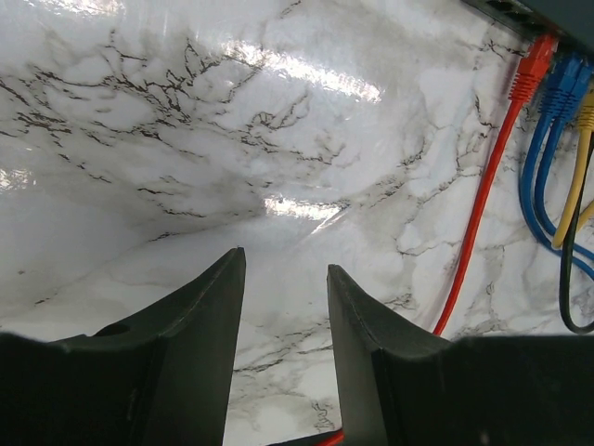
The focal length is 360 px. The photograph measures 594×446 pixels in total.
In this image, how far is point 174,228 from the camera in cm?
15.6

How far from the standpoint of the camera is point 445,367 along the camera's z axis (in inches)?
1.35

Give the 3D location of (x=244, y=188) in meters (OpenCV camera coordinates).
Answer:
(-0.024, -0.018, 0.163)

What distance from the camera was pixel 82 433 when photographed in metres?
0.04

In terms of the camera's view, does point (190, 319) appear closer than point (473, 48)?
Yes

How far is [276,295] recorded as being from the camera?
19.4cm

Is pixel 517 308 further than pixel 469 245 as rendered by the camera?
Yes

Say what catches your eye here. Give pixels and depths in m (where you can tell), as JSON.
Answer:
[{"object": "switch", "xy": [557, 11]}, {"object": "red plug", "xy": [530, 69], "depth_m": 0.193}]

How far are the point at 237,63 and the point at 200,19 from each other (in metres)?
0.02

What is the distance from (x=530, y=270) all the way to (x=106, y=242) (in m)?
0.32

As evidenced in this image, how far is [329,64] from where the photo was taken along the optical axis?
15.8cm

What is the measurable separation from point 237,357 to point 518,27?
0.767 ft

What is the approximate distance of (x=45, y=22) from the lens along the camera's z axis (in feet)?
0.37

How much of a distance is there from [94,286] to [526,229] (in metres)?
0.29

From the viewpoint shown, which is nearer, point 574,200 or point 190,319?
point 190,319

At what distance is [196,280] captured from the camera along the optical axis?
119 millimetres

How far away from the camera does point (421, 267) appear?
0.783 feet

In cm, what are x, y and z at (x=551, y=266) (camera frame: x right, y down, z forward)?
(22.4, 3.4, 31.9)
